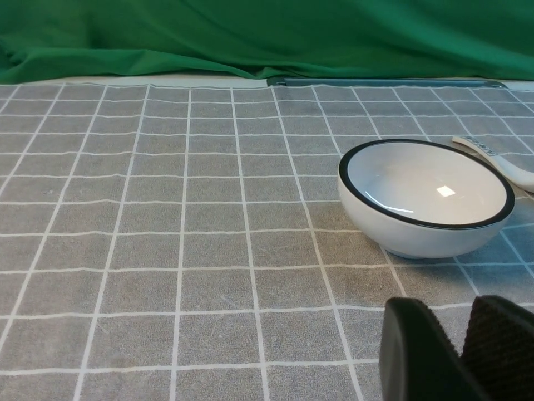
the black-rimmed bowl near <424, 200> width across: 110 millimeters.
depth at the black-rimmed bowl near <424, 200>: 364 millimeters.
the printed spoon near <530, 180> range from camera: 423 millimeters.
